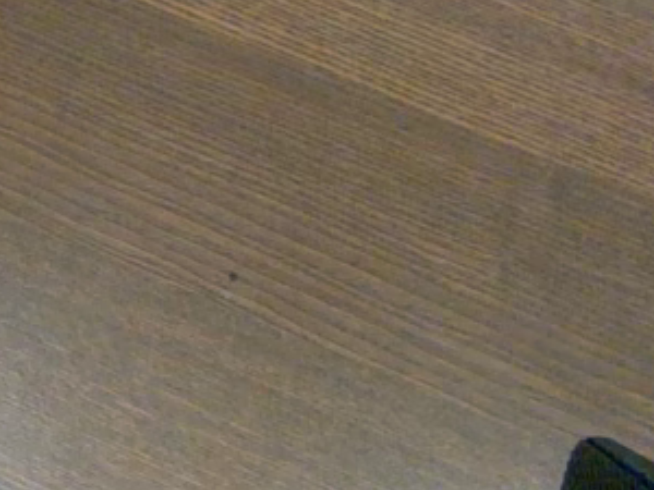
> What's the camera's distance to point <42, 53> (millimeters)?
288
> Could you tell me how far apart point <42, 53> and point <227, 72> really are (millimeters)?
80
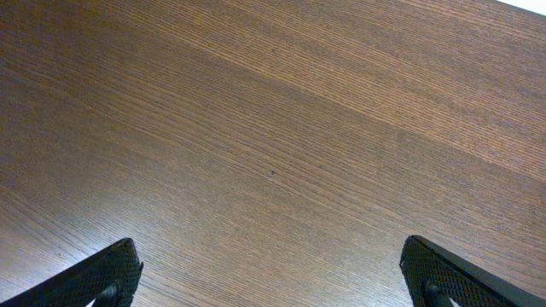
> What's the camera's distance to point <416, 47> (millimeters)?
280
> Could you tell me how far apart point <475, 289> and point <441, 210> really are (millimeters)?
252
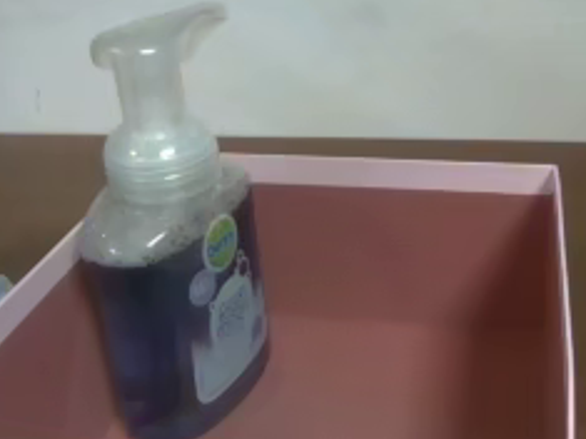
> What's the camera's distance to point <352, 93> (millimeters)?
622
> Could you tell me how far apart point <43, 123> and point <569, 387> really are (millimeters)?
558
